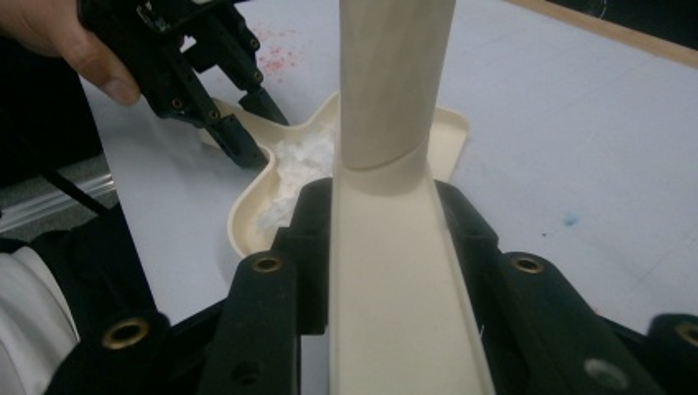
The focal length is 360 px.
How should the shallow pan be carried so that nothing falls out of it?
Keep it level and move it slowly so the loose white scraps stay inside.
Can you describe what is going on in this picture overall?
A black gripper in the foreground holds a long cream-coloured tool above a pale tabletop. Behind it, a second black gripper, with a person's hand beside it, is at a shallow cream pan holding white scraps. A few reddish and bluish marks are visible on the table.
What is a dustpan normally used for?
It is used to collect debris swept up from a surface so it can be thrown away.
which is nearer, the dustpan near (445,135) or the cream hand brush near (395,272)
cream hand brush
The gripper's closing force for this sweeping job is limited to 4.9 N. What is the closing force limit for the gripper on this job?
The gripper's closing force is limited to 4.9 N.
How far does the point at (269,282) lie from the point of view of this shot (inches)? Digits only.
2.6
